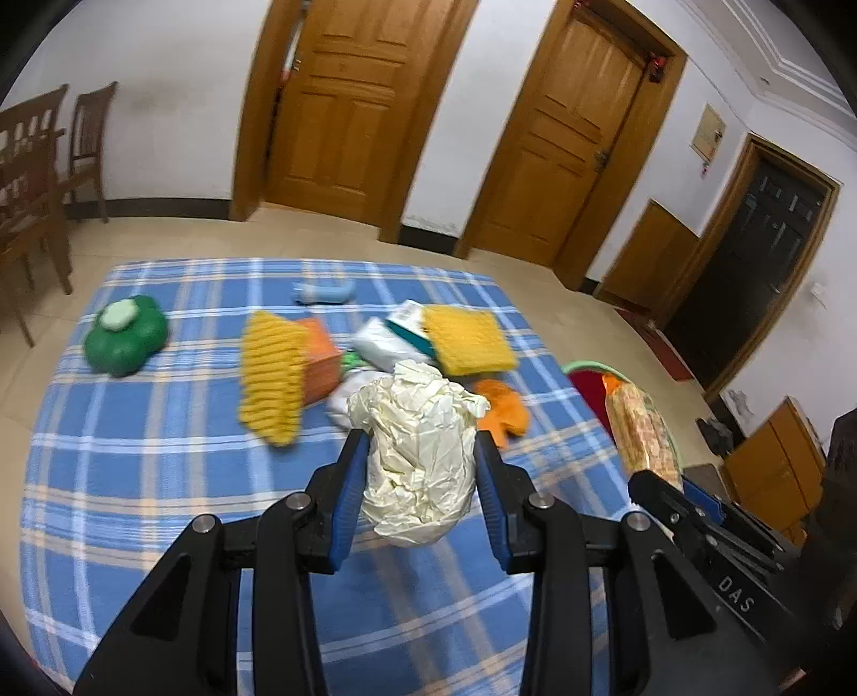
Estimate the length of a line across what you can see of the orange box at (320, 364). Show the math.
Real span ≈ 6.0 cm
Edges: (317, 319), (323, 398)
Span in the image = sqrt((323 - 317)^2 + (398 - 319)^2) = 79 px
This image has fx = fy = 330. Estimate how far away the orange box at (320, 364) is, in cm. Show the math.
Depth = focal length * real span / span in the image = 330 * 6.0 / 79 = 25.1 cm
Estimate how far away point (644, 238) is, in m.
1.862
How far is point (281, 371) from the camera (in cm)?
19.2
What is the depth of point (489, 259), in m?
2.042
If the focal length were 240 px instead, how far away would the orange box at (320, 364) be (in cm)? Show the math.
Depth = focal length * real span / span in the image = 240 * 6.0 / 79 = 18.2 cm
